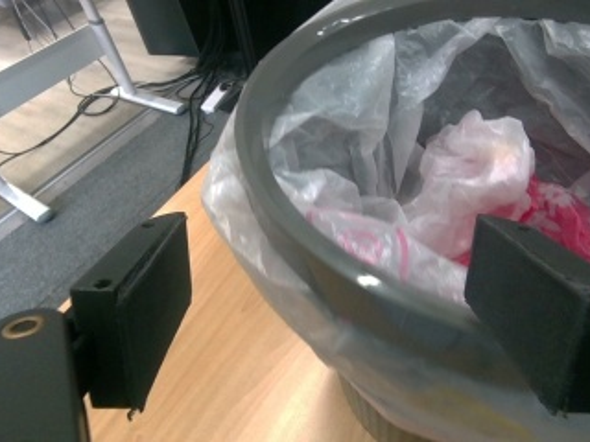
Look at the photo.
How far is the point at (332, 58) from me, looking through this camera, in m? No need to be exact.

About 0.24m from the camera.

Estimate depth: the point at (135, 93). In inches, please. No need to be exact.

Approximately 79in.

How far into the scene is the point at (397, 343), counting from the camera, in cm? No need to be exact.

It's roughly 12cm from the lens.

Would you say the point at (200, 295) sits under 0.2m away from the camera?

no

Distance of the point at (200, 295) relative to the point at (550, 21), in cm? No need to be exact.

approx 41cm

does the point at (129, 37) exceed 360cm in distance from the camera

no

